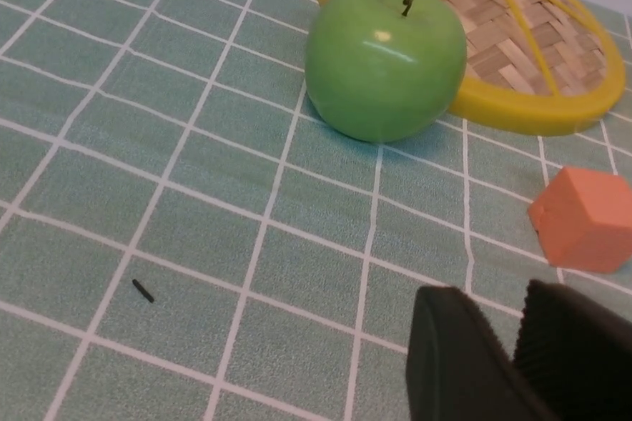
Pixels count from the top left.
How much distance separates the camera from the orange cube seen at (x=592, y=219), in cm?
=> Seen from the camera, the orange cube seen at (x=592, y=219) lies at a depth of 29.0 cm.
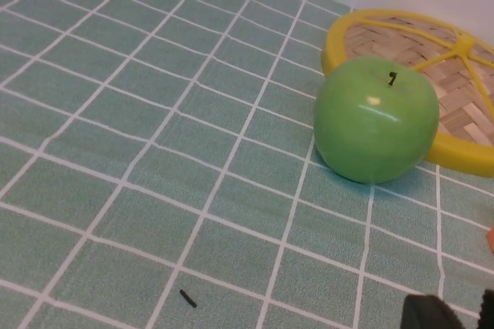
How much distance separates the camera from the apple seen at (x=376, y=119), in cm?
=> Seen from the camera, the apple seen at (x=376, y=119) lies at a depth of 29.0 cm.
